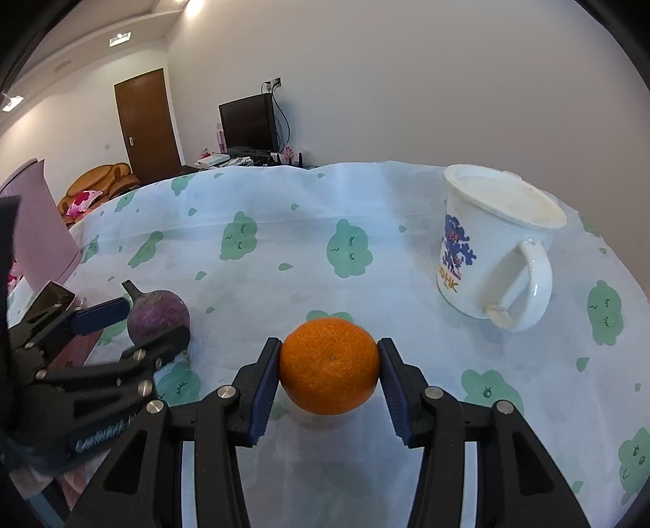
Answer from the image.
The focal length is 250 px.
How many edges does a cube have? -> A cube has twelve edges.
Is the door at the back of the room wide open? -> No, it's closed
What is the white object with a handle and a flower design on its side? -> A mug
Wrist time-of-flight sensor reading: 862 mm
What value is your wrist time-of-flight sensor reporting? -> 862 mm
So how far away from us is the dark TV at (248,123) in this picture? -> about 150.9 cm
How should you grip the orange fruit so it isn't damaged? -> Gently, without squeezing hard
